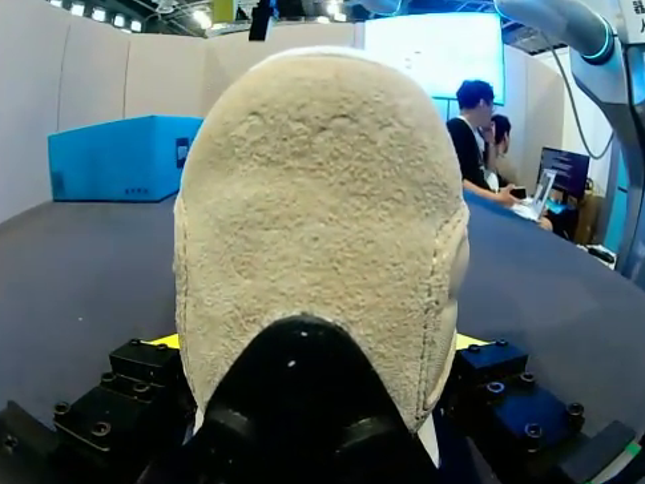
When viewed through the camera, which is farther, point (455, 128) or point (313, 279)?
point (455, 128)

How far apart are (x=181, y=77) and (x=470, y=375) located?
9.645ft

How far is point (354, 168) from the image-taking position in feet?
0.155

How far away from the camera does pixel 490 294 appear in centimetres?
19.4

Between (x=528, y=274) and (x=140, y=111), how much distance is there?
2.854 m

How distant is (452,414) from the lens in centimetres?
7.0

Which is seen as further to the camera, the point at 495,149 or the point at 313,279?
the point at 495,149

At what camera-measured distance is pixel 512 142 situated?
1.967m

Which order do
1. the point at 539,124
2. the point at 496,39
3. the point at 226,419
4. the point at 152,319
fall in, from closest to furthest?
1. the point at 226,419
2. the point at 152,319
3. the point at 496,39
4. the point at 539,124

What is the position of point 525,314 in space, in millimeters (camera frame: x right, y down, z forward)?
(151, 57, 164)

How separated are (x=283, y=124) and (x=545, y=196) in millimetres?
1460

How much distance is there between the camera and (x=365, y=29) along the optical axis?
5.646 ft

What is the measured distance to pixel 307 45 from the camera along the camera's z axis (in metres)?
1.987

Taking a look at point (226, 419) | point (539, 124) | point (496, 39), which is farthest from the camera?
point (539, 124)

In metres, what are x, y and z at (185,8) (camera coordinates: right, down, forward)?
(-2.145, -3.568, 2.825)

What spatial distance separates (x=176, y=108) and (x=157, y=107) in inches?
7.66

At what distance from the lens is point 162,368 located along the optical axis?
0.210 feet

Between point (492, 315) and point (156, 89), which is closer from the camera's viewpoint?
point (492, 315)

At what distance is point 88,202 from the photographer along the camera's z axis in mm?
381

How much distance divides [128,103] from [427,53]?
2.534 meters

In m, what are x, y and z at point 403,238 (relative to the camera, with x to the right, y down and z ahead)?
(0.014, 0.000, 0.049)

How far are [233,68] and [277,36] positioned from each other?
0.521 meters

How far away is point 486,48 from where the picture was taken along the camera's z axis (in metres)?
1.256
